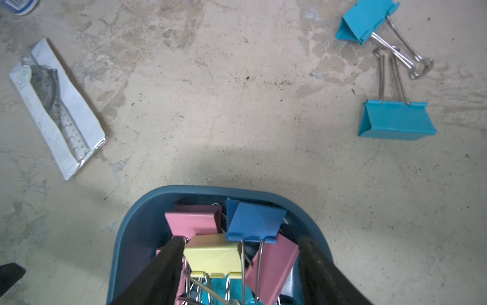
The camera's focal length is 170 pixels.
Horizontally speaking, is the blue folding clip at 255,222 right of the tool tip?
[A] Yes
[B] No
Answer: A
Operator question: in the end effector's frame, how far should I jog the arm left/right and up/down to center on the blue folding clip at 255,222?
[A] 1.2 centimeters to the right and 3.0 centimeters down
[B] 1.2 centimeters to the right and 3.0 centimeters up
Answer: A
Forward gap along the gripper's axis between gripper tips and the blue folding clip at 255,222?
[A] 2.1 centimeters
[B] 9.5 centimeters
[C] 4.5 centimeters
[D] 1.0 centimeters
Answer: C
